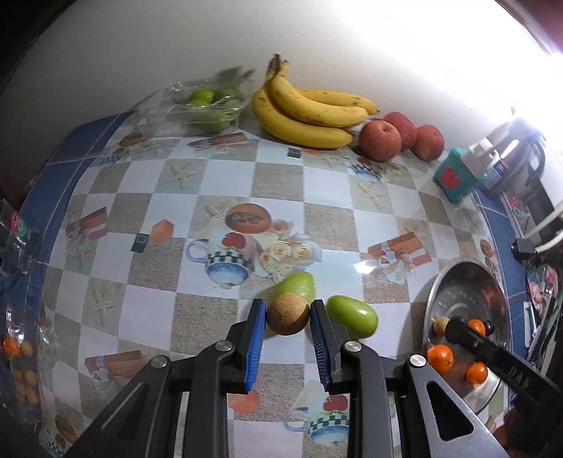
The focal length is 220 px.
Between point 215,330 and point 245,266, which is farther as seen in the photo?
point 245,266

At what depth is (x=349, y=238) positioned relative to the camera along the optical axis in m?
0.253

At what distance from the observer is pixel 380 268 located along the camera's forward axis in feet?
0.792

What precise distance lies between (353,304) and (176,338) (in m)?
0.174

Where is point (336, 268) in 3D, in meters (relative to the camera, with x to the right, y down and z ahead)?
(0.057, 0.023, 0.235)

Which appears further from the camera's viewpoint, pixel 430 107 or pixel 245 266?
pixel 430 107

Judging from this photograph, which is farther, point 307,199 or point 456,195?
point 456,195

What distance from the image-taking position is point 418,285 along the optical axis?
238 millimetres

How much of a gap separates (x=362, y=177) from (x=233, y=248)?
21.4cm

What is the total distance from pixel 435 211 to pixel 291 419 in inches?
14.27

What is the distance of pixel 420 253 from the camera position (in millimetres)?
259

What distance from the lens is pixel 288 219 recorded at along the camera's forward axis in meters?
0.253

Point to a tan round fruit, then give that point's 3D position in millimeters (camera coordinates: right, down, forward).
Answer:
[288, 314], at (2, 37, 117)

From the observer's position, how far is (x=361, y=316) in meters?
0.182

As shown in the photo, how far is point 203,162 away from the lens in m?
0.273

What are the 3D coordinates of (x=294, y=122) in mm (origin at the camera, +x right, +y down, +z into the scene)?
(14, -190, 288)

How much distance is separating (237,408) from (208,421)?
0.517 feet

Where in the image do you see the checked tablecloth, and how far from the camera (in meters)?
(327,197), 0.273 meters

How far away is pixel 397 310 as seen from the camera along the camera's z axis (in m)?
0.222
